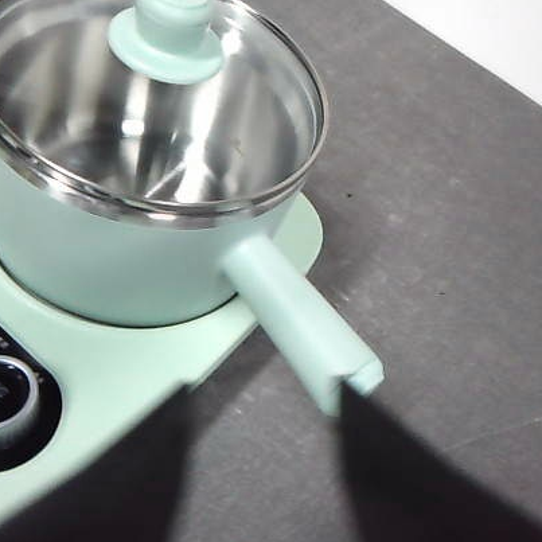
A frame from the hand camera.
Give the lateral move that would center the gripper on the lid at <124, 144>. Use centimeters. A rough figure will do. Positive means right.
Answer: -7
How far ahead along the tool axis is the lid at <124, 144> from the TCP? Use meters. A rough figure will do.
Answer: 0.19
